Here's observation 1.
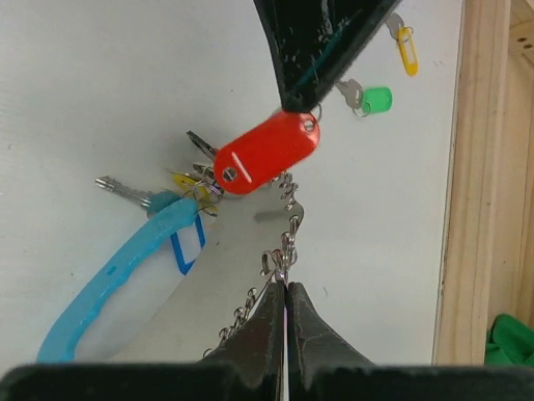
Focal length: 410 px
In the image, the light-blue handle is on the left.
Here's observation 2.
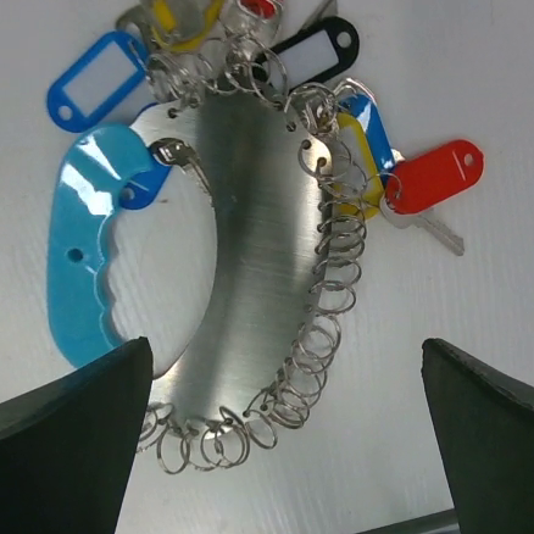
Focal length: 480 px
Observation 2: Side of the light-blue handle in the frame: left.
